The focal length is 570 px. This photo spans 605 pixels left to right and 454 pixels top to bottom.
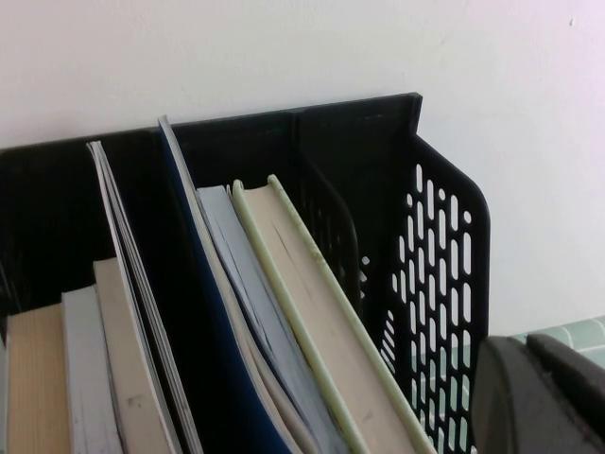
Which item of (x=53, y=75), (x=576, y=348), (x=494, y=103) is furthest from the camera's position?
(x=576, y=348)

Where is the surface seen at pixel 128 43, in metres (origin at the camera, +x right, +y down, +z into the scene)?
(-0.097, -0.104, 0.319)

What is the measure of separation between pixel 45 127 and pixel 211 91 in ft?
0.315

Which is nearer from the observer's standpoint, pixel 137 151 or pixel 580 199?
pixel 137 151

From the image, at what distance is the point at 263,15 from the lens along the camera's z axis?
1.105 feet

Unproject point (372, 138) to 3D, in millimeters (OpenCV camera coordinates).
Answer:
(47, -65, 394)

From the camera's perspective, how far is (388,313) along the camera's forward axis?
19.52 inches

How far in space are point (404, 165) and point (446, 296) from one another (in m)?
0.099

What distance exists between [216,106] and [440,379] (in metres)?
0.269

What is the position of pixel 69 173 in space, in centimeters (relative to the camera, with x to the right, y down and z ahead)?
(-14.0, -3.5, 34.7)

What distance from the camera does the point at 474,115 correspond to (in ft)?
1.424

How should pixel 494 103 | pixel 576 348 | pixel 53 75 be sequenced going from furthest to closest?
pixel 576 348 → pixel 494 103 → pixel 53 75

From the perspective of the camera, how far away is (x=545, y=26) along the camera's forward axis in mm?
410

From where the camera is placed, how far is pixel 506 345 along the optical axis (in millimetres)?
107

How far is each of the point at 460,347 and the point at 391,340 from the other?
99 mm

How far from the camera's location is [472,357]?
396mm

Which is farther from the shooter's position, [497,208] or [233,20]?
[497,208]

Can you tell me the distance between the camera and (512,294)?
0.606 metres

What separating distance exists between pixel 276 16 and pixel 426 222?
17.3 cm

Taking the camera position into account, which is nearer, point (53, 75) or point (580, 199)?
point (53, 75)

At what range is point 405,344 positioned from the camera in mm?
483

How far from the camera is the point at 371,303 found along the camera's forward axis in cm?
49.6

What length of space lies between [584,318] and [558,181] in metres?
0.242
